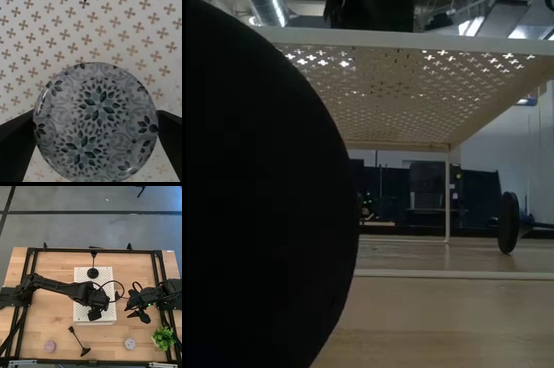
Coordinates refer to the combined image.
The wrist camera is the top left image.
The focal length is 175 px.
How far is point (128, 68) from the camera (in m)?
0.120
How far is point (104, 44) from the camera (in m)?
0.121
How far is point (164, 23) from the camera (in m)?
0.116
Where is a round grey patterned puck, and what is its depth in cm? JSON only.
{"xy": [95, 122], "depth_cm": 9.2}
